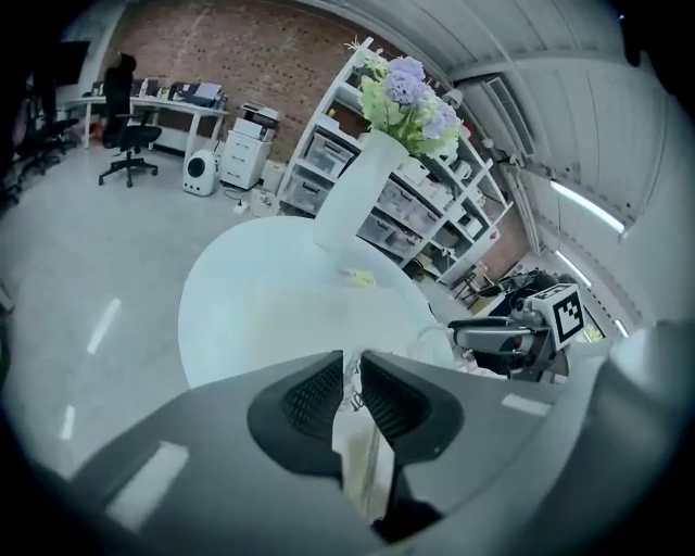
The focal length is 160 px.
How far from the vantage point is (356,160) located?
0.26m

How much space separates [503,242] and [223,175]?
5740 millimetres

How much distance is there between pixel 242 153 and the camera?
1273mm

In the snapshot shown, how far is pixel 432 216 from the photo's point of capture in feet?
6.42

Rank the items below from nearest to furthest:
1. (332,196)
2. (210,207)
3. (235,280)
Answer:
1. (235,280)
2. (332,196)
3. (210,207)

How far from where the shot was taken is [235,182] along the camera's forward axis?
1.45 meters

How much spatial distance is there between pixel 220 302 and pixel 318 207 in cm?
169.6

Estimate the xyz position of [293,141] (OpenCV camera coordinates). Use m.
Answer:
(-0.728, -1.674, 1.687)

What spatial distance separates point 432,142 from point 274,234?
0.993ft

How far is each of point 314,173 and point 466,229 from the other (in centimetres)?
237.1

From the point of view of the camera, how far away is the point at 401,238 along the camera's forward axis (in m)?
2.08

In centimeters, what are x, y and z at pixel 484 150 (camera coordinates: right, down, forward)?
(180.6, -166.7, 152.4)

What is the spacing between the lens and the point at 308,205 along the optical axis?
1.62 metres

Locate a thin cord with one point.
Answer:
[352,387]

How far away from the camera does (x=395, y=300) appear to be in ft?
1.10

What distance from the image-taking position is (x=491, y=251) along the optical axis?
3.48 metres

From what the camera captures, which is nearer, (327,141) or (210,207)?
(210,207)

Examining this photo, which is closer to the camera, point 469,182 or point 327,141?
point 327,141
